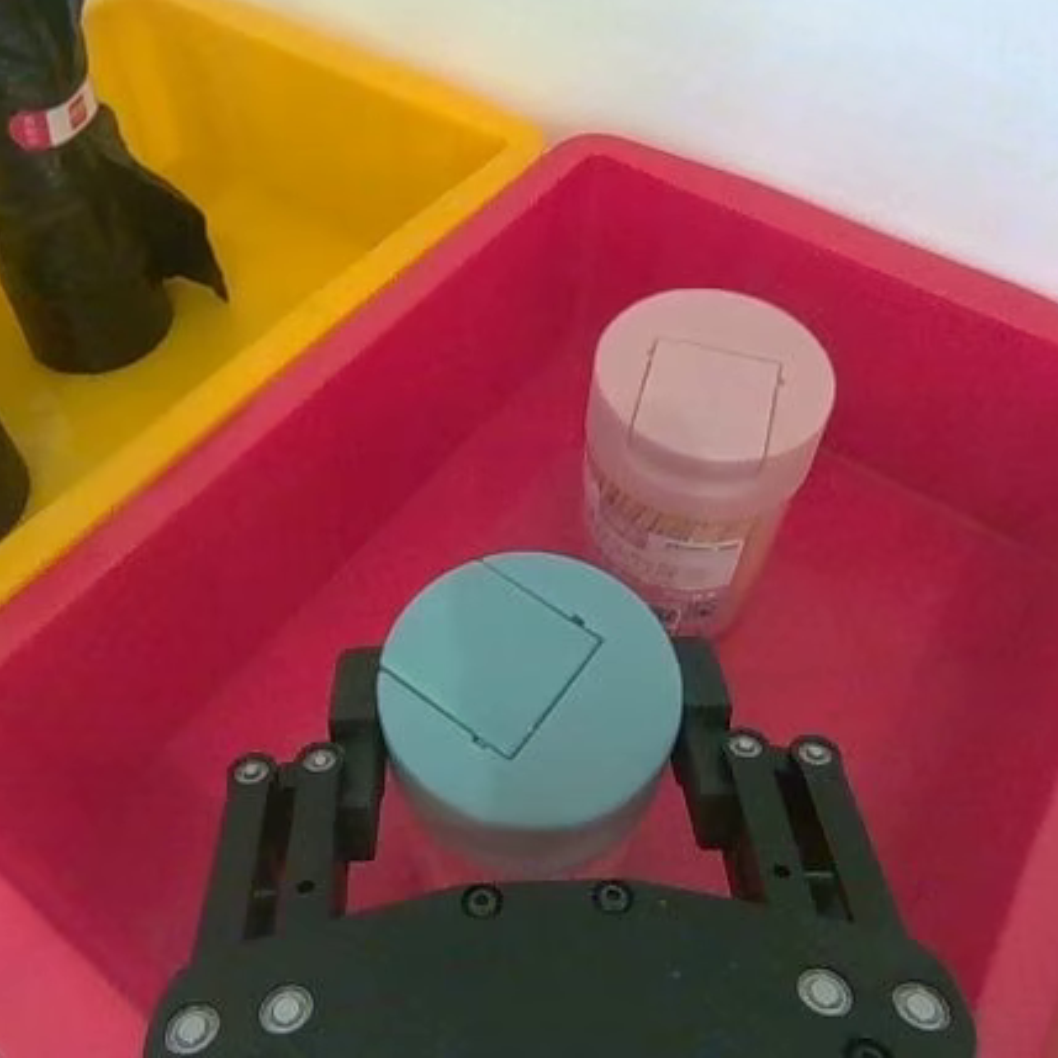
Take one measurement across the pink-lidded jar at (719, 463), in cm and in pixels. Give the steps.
Actual size ≈ 4.7 cm
Edge pixels: (588, 400), (792, 499)
Apparent size = sqrt((792 - 588)^2 + (499 - 400)^2) = 227 px
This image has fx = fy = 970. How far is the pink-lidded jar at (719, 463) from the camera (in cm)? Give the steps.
Distance from the camera = focal length * actual size / apparent size = 970 * 4.7 / 227 = 20.1 cm
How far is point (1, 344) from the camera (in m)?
0.313
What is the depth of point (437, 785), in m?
0.143
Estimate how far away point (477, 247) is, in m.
0.246
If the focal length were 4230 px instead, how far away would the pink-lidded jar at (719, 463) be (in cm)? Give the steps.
Distance from the camera = focal length * actual size / apparent size = 4230 * 4.7 / 227 = 87.6 cm
